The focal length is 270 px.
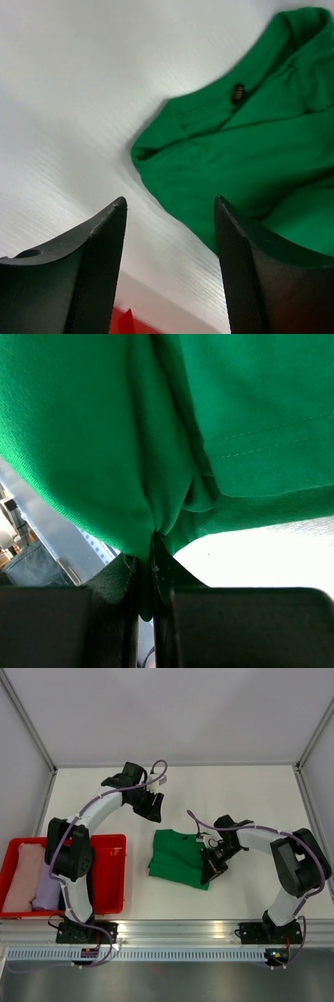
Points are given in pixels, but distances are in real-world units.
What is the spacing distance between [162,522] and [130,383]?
0.063 meters

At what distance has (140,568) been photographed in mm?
104

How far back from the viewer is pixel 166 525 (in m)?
0.132

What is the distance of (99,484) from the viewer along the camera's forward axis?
0.102 m

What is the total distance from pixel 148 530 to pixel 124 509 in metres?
0.015

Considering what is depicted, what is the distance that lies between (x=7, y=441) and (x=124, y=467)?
41 mm

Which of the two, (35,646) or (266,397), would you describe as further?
(266,397)

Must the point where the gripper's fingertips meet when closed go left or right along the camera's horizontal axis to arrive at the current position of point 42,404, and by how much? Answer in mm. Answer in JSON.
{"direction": "left", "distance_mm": 26}

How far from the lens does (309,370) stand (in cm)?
7.9

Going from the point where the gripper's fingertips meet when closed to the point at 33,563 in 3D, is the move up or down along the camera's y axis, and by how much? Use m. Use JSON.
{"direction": "down", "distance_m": 0.197}

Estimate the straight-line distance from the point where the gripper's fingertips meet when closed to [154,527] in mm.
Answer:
27

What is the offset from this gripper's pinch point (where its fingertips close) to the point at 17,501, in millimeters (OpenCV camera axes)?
(-372, -18, 523)

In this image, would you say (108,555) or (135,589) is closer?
(135,589)

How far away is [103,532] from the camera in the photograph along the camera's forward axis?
0.104 meters

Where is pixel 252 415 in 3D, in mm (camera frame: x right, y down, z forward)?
(29, -29, 95)

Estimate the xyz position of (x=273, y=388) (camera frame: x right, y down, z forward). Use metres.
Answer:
(0.033, -0.035, 0.087)

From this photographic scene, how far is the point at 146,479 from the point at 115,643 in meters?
0.072

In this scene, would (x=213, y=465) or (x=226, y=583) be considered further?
(x=226, y=583)

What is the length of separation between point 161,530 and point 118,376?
0.071 meters

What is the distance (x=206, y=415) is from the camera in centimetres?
10.3

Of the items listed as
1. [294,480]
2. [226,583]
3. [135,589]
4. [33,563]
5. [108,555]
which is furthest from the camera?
[33,563]

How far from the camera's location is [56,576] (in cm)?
92.1

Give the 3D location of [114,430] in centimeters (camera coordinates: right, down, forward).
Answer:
(-2.0, -2.6, 10.0)

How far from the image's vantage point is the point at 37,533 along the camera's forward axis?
28.45 inches

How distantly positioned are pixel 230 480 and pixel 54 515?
1.295 ft

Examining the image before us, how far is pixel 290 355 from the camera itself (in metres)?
0.079

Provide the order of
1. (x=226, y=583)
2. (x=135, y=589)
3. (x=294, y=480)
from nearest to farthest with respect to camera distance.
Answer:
(x=135, y=589)
(x=294, y=480)
(x=226, y=583)
